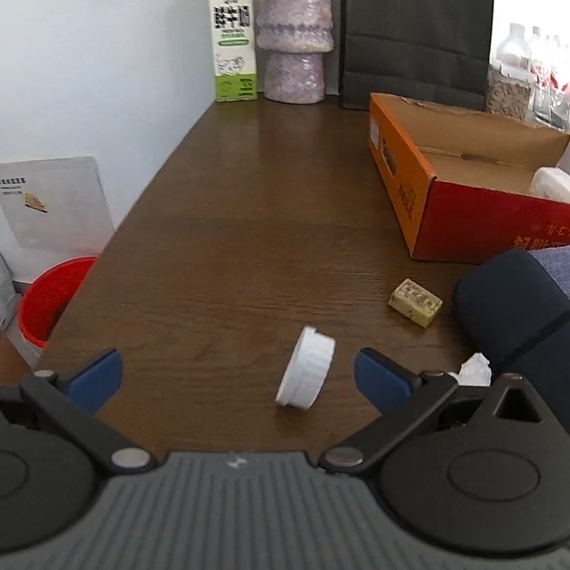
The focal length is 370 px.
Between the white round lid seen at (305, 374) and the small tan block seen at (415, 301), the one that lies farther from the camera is the small tan block.
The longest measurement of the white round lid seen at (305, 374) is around 1.5 in.
